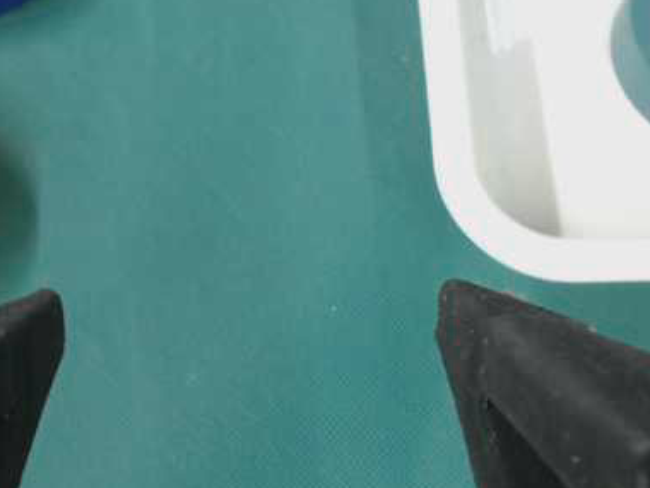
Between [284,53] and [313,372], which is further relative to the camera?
[284,53]

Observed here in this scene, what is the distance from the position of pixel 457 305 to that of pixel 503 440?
20 millimetres

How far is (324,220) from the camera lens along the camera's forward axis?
0.317 meters

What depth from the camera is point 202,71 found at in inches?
13.14

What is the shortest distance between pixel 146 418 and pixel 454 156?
0.105 meters

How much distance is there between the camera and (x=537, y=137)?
0.330 metres

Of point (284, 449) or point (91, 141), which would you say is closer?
point (284, 449)

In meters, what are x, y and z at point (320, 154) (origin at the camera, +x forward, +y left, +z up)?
(0.325, 0.001, 0.026)

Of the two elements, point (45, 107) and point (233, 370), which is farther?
point (45, 107)

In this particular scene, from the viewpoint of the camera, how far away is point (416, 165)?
1.067 feet

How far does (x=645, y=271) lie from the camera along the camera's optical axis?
274mm

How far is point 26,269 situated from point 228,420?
7.1 centimetres

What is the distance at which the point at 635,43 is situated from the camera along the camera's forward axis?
1.059ft

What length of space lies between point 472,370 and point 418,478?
6.30 inches

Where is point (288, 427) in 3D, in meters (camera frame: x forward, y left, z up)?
(0.292, 0.010, -0.048)

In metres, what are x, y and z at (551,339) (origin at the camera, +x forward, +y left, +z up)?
(0.123, -0.025, -0.010)

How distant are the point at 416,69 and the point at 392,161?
0.105ft

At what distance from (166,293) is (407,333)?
67 millimetres

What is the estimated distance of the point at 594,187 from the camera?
0.325 meters

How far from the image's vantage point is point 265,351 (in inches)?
11.83

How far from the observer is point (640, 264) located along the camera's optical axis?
27.4 centimetres
